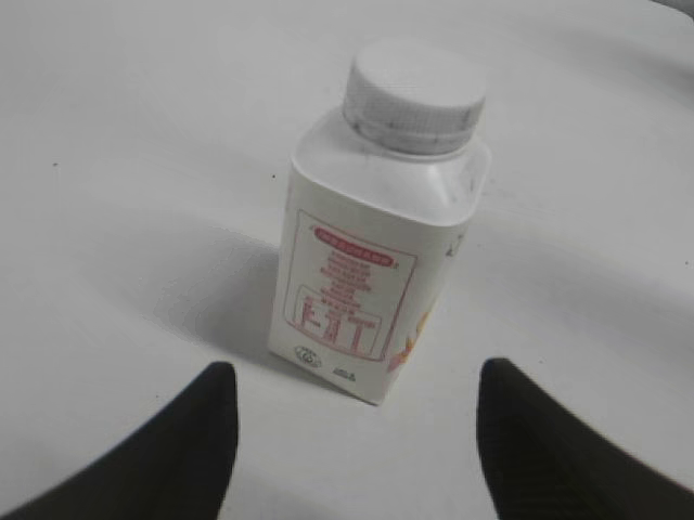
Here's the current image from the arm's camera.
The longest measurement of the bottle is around 4.9 inches.
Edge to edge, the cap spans 1.4 inches.
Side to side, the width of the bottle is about 2.1 inches.
